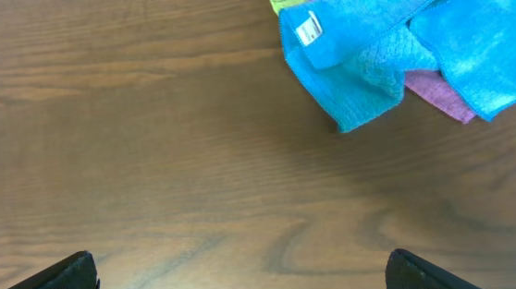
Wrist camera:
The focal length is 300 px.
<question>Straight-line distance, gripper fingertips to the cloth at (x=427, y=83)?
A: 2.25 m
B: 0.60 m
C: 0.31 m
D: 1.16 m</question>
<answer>C</answer>
